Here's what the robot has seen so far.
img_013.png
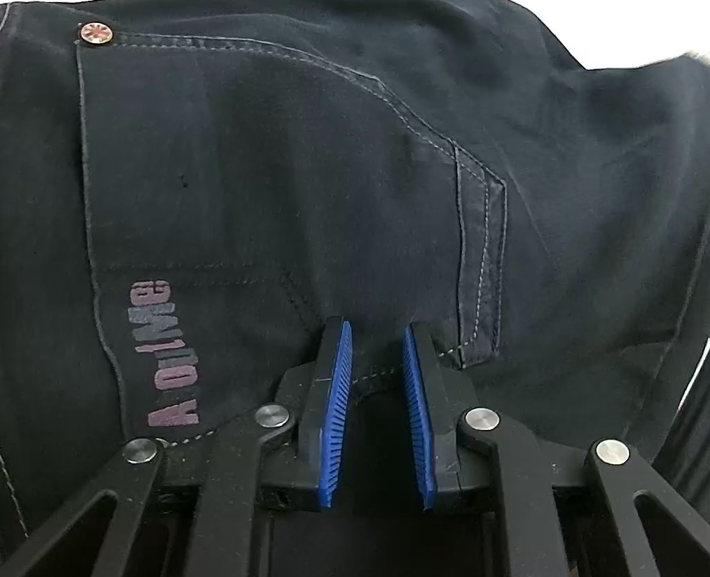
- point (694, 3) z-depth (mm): 1504
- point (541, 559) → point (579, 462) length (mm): 29
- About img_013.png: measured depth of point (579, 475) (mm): 68
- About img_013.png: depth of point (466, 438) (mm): 76
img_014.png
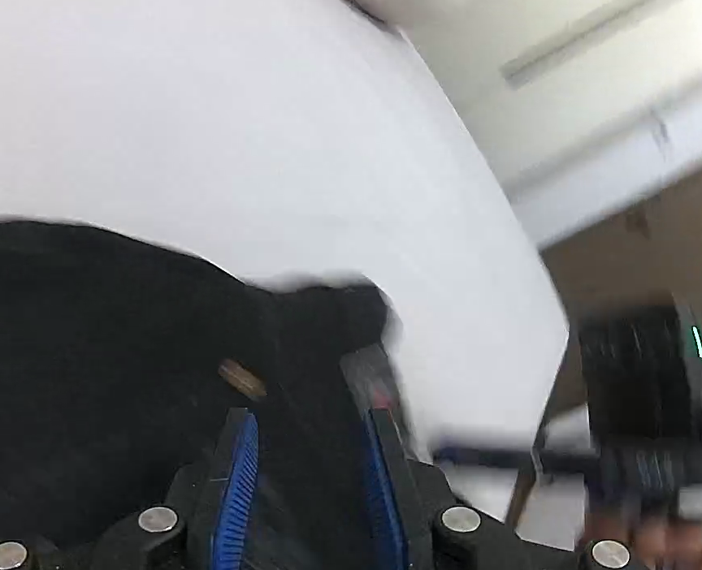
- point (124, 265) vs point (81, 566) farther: point (124, 265)
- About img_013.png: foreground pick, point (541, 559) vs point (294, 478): point (541, 559)
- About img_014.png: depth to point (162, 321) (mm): 222
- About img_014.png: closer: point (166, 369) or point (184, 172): point (166, 369)
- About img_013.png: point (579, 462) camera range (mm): 71
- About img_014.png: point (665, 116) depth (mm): 2326
